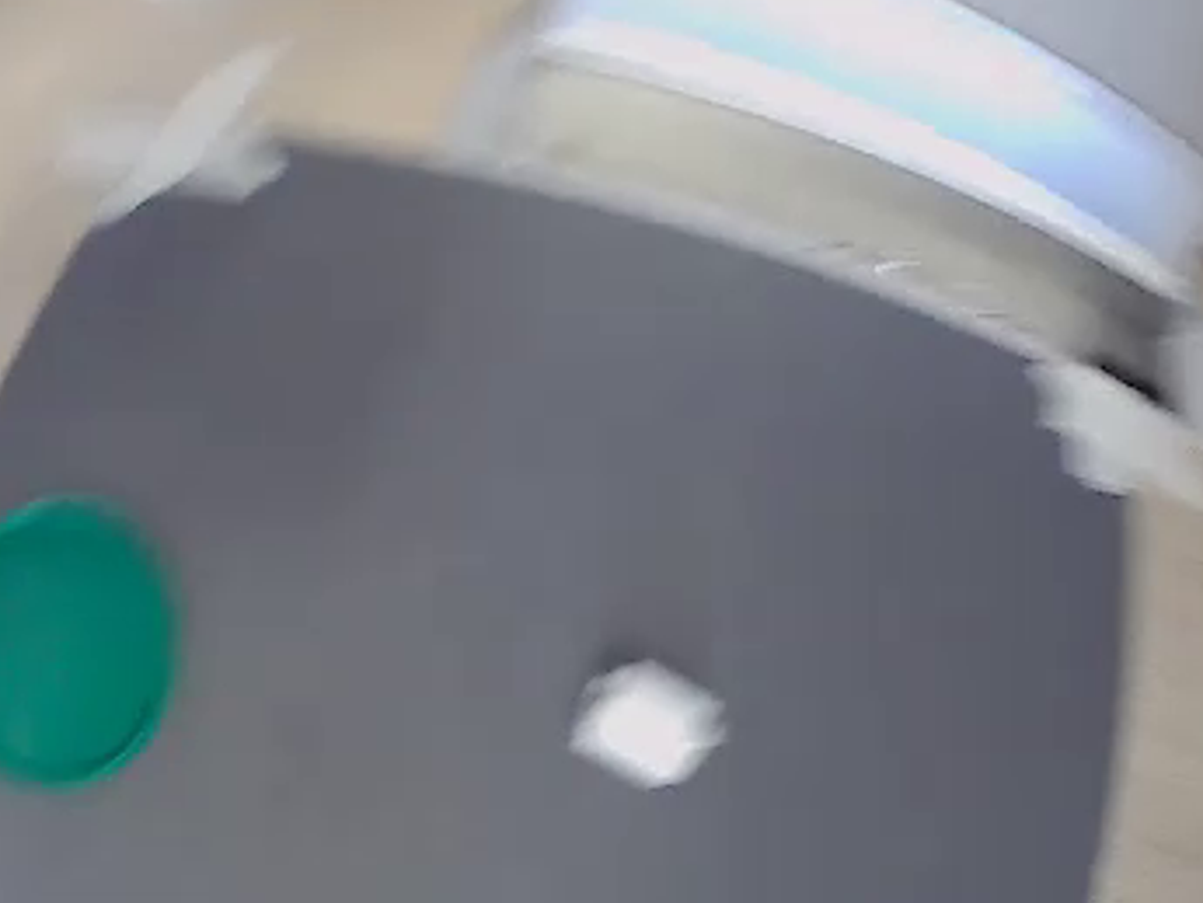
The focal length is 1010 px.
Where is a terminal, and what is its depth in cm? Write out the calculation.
Location: (646, 723)
Edge pixels: (584, 690), (706, 757)
Apparent span = √((706 - 584)² + (757 - 690)²) = 139 px
True span ≈ 3.7 cm
Distance = focal length × true span / apparent span = 1010 × 3.7 / 139 = 26.9 cm
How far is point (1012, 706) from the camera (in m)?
0.268
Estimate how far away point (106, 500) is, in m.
0.269
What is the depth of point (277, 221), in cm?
31.0
